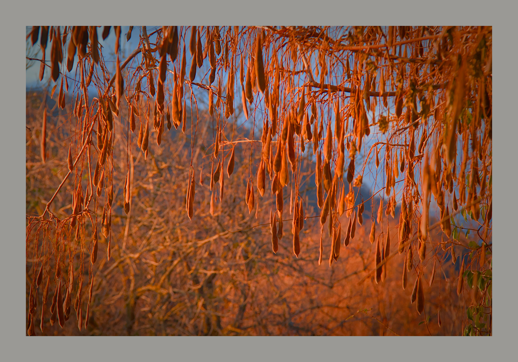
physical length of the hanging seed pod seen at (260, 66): 12.5cm.
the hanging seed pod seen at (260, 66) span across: 1.8cm.
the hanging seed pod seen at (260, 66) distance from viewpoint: 112.4cm.
